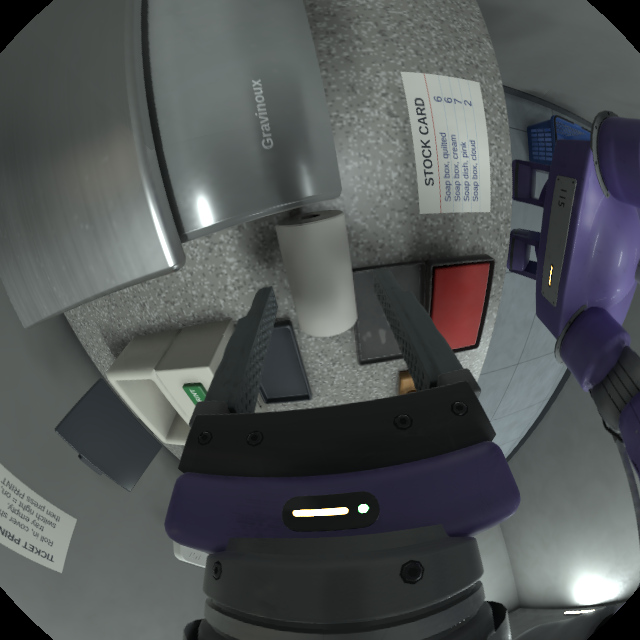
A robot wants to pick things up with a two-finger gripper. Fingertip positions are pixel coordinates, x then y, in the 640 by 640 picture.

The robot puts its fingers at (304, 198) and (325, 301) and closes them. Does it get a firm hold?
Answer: No

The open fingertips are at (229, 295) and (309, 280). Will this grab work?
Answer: No

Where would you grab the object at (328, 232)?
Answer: [[276, 276], [364, 262]]

